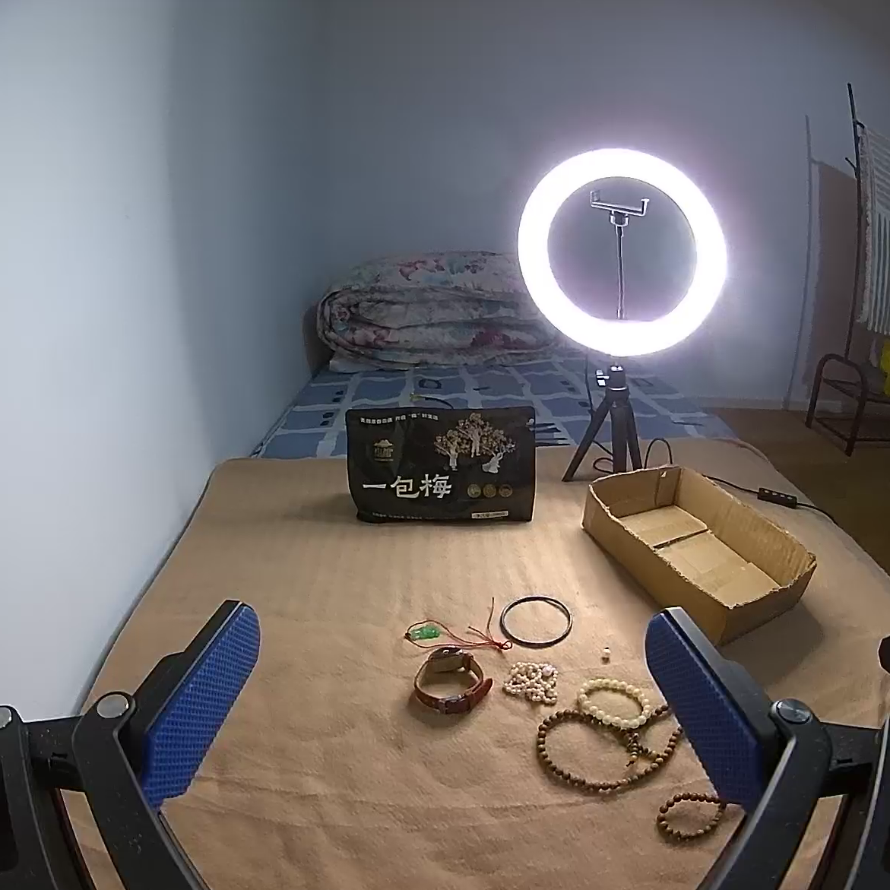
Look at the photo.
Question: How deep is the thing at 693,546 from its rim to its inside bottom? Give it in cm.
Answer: 5.9

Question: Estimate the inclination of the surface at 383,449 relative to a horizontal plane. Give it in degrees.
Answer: 75

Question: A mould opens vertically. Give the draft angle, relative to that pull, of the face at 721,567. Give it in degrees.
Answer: 85

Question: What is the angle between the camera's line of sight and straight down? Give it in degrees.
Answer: 66

